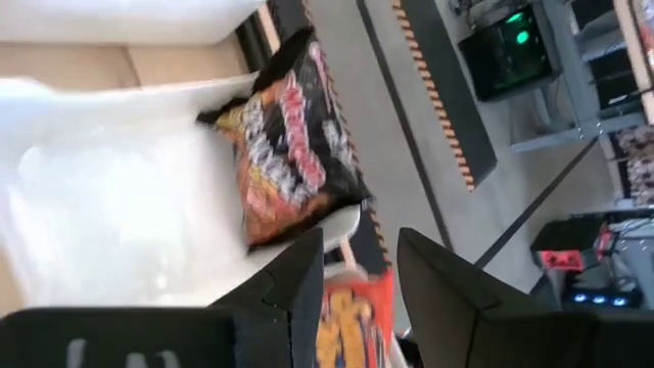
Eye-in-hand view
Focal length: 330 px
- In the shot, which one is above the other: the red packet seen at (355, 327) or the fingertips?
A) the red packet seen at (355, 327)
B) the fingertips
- B)
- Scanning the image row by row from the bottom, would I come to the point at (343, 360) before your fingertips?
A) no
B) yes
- B)
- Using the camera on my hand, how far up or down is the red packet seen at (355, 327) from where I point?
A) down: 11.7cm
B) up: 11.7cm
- A)
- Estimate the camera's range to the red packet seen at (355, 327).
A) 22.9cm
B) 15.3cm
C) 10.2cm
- A)
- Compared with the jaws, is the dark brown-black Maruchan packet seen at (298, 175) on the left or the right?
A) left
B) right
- A)
